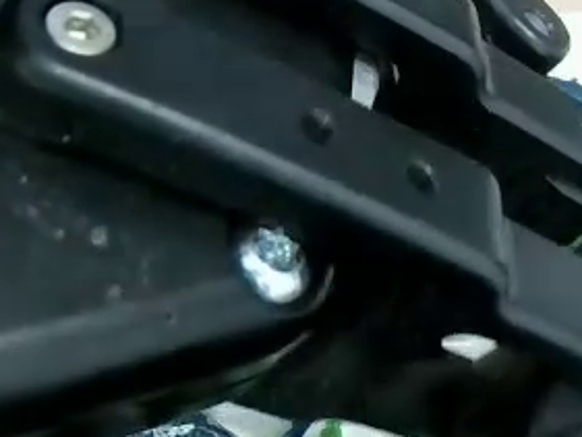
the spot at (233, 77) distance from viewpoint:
67 mm.
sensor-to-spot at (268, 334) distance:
67 mm.
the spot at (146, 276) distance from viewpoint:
62 mm.
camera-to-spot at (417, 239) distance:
69 mm.
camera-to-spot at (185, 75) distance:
65 mm.
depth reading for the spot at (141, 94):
61 mm.
